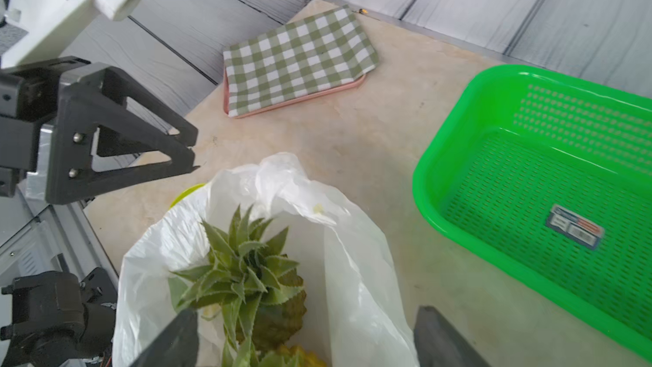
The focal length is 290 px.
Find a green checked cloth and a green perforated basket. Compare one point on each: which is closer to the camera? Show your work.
Green checked cloth: pixel (313, 54), depth ~ 63.1 cm
Green perforated basket: pixel (548, 145), depth ~ 42.4 cm
Comparison: 42.4 < 63.1
Closer: green perforated basket
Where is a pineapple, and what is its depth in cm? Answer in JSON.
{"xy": [249, 279], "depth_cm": 25.5}
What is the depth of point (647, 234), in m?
0.35
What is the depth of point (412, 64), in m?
0.57
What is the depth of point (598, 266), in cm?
34.4
